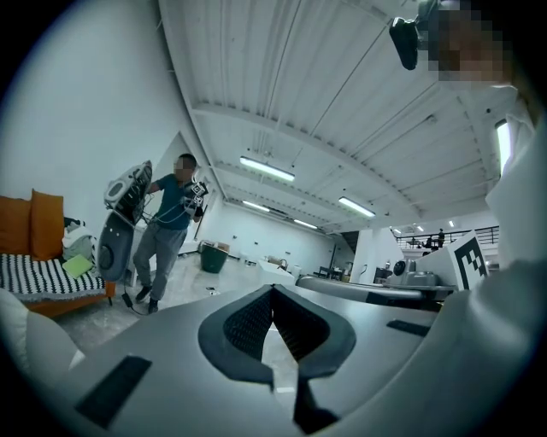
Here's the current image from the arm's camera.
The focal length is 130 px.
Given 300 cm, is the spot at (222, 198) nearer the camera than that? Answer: No.
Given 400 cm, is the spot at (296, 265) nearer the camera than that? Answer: No.
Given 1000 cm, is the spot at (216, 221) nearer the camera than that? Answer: Yes.
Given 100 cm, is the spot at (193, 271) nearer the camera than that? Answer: No.
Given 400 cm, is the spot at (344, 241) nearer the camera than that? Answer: No.
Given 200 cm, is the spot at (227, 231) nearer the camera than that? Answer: No.
